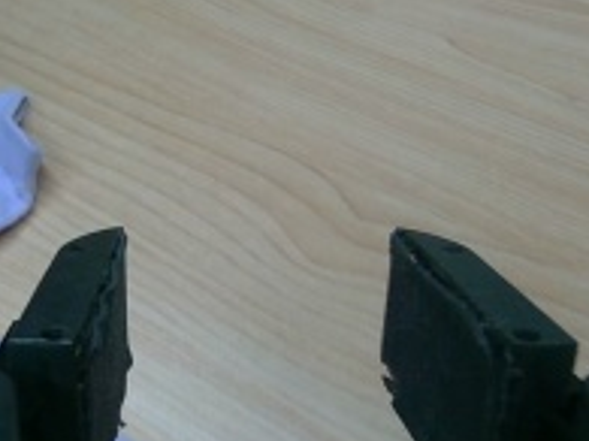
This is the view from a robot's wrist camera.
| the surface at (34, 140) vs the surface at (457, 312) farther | surface at (34, 140) |
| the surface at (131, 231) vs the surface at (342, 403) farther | surface at (131, 231) |
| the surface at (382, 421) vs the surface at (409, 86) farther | surface at (409, 86) |
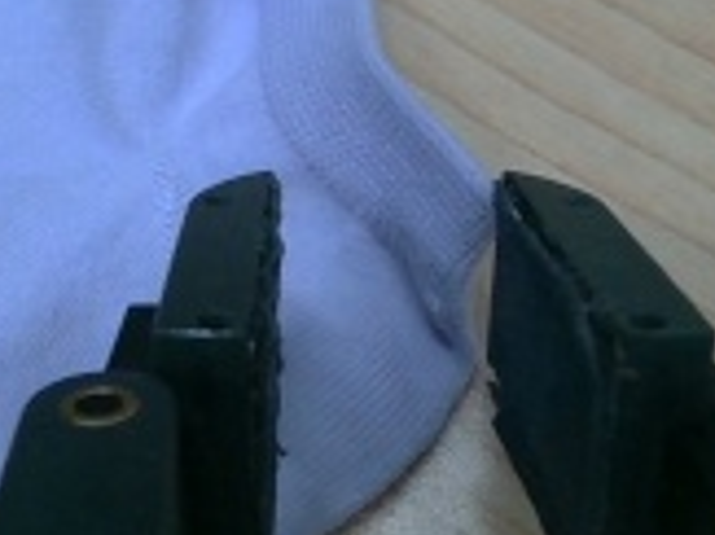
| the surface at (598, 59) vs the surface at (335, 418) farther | surface at (598, 59) |
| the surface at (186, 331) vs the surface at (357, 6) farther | surface at (357, 6) |
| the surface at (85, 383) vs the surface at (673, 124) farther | surface at (673, 124) |
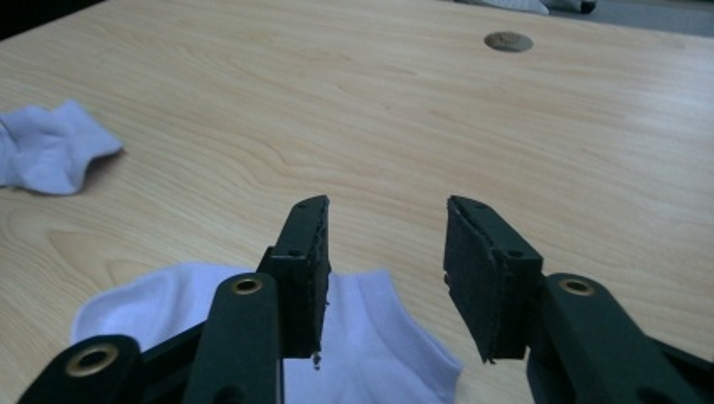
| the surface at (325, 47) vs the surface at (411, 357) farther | surface at (325, 47) |
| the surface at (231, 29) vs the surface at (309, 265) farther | surface at (231, 29) |
